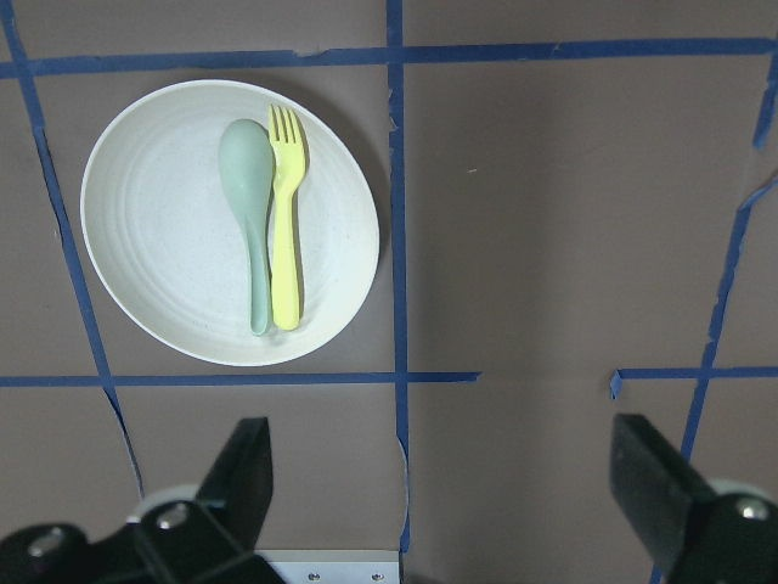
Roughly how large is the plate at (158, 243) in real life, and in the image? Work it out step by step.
Real size ≈ 19.9 cm
Edge pixels: (120, 113), (339, 332)
Apparent size = √((339 - 120)² + (332 - 113)²) = 310 px
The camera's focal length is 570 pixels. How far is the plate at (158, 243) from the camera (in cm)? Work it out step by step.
Depth = focal length · real size / apparent size = 570 · 19.9 / 310 = 36.6 cm
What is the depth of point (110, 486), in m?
0.507
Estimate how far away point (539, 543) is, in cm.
52.5
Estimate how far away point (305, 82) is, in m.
0.368
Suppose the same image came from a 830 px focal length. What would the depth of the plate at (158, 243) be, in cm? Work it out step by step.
Depth = focal length · real size / apparent size = 830 · 19.9 / 310 = 53.3 cm
